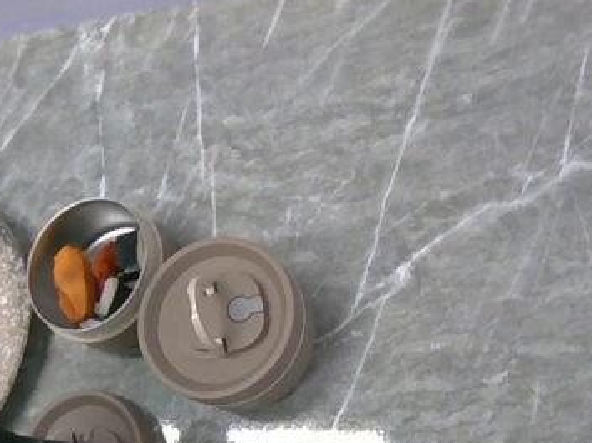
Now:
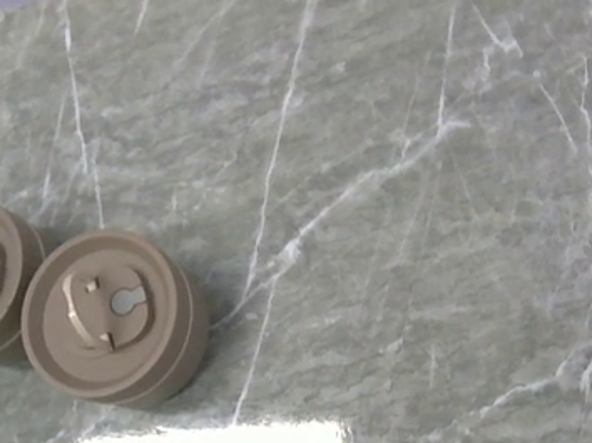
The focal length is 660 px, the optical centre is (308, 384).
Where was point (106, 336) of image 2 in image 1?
[220, 341]
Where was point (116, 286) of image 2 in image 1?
[234, 293]
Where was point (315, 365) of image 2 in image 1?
[417, 388]
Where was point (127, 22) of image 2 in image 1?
[256, 35]
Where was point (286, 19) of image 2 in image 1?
[416, 46]
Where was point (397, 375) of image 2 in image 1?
[499, 407]
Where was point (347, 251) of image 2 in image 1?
[458, 280]
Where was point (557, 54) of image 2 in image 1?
out of view
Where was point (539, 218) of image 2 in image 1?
out of view
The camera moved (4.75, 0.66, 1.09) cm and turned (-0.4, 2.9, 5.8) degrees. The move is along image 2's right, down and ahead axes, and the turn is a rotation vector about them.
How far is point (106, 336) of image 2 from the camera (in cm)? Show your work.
Match in image 1: (220, 341)
Lens distortion: small
Corrected for the turn = (220, 341) rotated by (0.4, -2.9, -5.8) degrees = (182, 347)
Parallax in x = 182 - 106 = 76 px
Pixels from centre = 182 - 308 = -126 px
Depth = (focal length × move right - pixels from centre × move ahead) / parallax = (660 × 4.75 - (-126) × 1.09) / 76 = (3135 - (-137.34)) / 76 = 3272.34 / 76 = 43.1 cm
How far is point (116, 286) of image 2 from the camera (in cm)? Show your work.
Match in image 1: (234, 293)
Lens distortion: small
Corrected for the turn = (234, 293) rotated by (0.4, -2.9, -5.8) degrees = (191, 297)
Parallax in x = 191 - 116 = 75 px
Pixels from centre = 191 - 308 = -117 px
Depth = (focal length × move right - pixels from centre × move ahead) / parallax = (660 × 4.75 - (-117) × 1.09) / 75 = (3135 - (-127.53)) / 75 = 3262.53 / 75 = 43.5 cm
